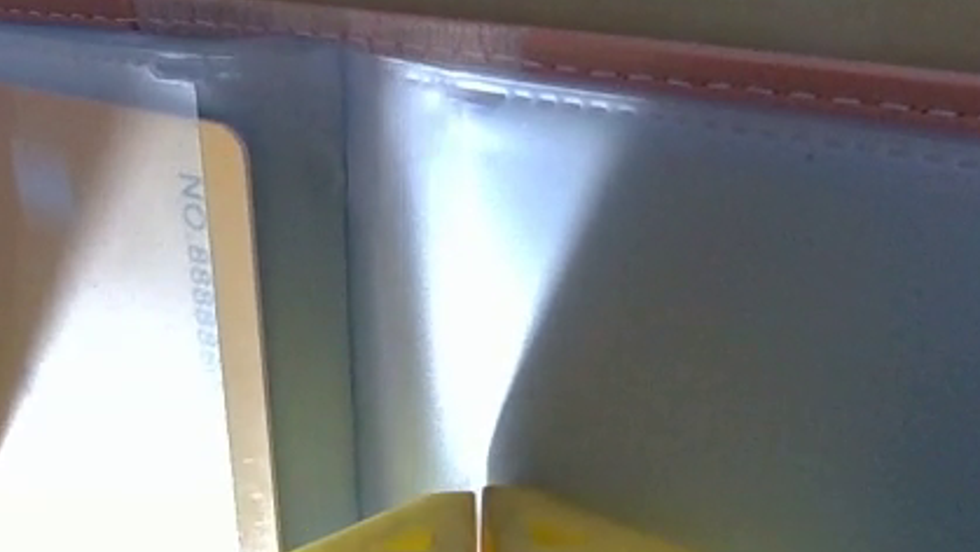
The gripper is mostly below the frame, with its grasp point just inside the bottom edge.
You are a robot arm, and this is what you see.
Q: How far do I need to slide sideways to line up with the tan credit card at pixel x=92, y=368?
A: Just about 4 cm left.
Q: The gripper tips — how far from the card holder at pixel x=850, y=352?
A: Distance is 4 cm.
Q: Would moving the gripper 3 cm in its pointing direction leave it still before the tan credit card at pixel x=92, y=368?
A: no
